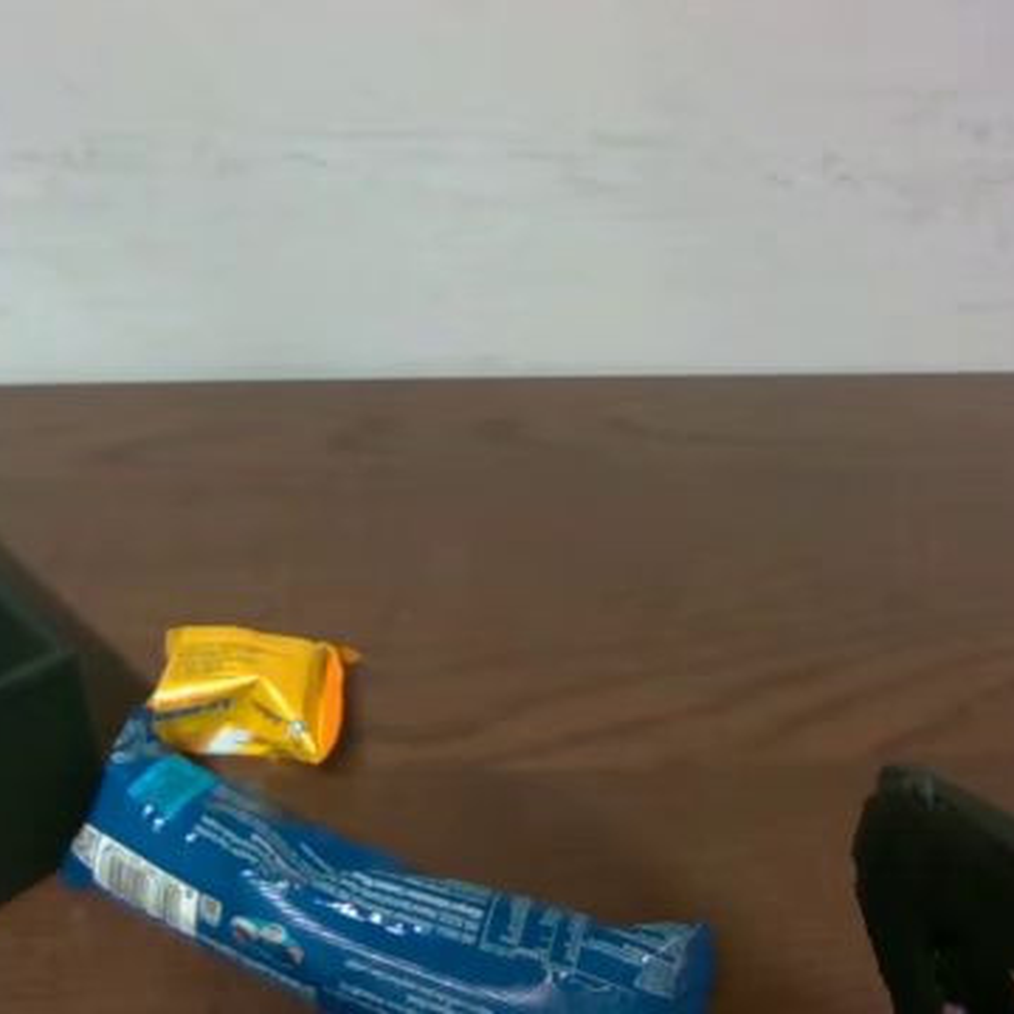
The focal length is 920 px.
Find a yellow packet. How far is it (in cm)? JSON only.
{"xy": [243, 702], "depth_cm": 30.8}
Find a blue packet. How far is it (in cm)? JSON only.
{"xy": [376, 939], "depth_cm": 22.2}
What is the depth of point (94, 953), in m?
0.258
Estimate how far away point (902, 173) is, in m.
0.564
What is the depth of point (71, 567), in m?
0.421
